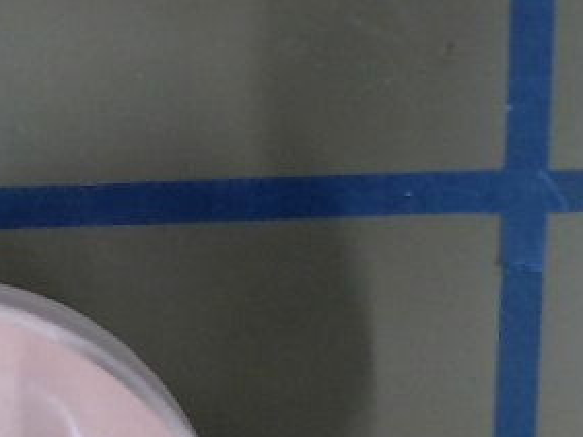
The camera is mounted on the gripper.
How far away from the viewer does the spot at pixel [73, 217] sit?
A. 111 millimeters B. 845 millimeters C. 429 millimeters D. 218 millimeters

D.

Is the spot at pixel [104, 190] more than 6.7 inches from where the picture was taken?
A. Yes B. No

A.

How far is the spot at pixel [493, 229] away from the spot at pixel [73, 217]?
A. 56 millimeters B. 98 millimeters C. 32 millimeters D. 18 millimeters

B.

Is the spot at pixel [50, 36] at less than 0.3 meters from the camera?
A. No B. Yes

B.

